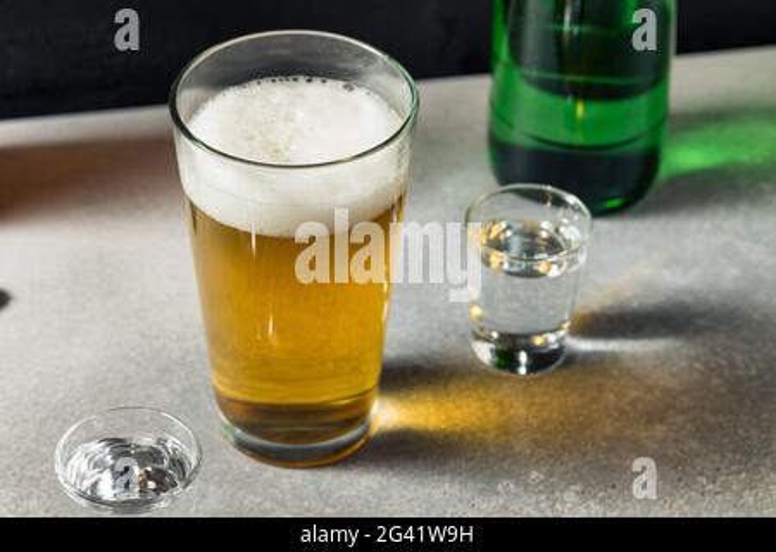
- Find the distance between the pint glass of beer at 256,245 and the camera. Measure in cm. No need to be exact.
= 82
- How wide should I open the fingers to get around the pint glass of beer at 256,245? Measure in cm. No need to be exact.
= 7
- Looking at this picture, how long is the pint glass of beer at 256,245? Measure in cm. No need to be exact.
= 15
